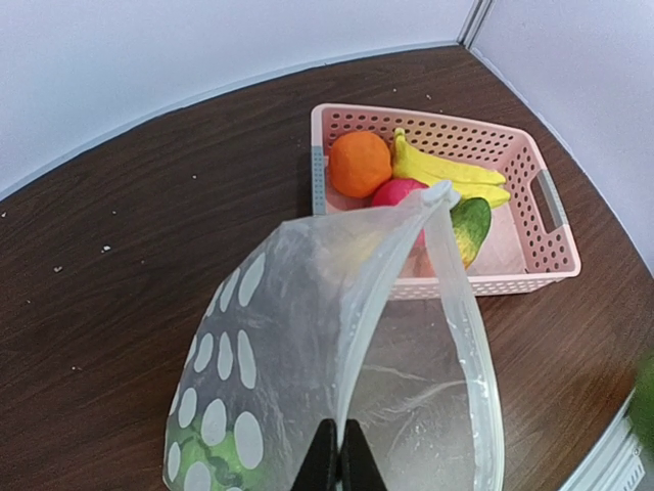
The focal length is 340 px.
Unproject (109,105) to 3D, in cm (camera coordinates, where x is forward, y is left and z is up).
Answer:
(38.4, 32.1, 21.3)

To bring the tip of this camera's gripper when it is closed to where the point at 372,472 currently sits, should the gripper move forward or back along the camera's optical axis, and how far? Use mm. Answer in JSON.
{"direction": "back", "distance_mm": 28}

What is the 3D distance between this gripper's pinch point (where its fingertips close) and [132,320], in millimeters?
309

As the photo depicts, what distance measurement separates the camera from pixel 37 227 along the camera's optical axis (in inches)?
13.14

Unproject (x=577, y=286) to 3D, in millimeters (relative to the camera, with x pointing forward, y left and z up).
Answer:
(414, -353, -45)

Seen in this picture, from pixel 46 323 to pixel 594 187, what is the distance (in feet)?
2.86

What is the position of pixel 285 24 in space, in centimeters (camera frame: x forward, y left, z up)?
(43.6, 7.6, 35.1)

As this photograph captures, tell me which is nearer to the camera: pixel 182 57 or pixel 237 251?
pixel 237 251

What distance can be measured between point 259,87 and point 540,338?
529 millimetres

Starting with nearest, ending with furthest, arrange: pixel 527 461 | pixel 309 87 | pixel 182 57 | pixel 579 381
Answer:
pixel 527 461 < pixel 579 381 < pixel 182 57 < pixel 309 87

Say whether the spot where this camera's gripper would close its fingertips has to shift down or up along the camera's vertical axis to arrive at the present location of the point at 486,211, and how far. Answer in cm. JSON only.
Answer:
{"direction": "up", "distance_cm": 10.3}

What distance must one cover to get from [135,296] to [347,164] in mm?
267

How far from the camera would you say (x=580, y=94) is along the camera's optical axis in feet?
1.58

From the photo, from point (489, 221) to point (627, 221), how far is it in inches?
15.51

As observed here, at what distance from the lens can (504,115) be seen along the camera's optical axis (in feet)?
1.77

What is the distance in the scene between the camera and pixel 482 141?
1.351 feet

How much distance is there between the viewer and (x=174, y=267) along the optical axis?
1.130 feet

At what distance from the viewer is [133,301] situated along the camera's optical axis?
1.057 ft

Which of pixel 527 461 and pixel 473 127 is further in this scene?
pixel 473 127

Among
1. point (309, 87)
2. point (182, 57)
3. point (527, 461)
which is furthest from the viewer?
point (309, 87)

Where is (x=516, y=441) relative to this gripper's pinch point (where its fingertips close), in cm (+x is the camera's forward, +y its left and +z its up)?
(22.3, -20.6, -15.9)

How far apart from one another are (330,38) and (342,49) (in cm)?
3.9

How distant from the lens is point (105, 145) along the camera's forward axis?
397mm

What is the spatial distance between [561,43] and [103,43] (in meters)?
0.75

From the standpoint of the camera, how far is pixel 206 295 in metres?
0.34

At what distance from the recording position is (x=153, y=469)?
25.9 cm
